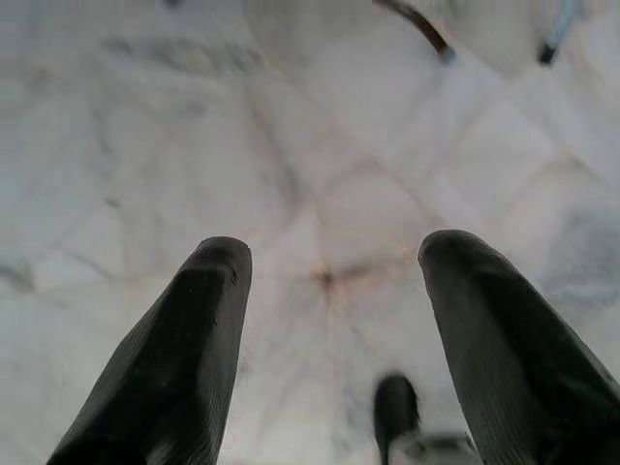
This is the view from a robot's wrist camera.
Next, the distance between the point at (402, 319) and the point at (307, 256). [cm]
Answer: Roughly 19.4 cm
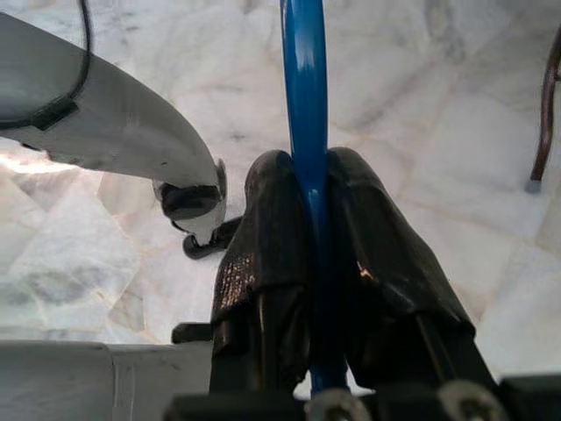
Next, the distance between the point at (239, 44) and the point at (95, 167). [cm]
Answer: Roughly 81.9 cm
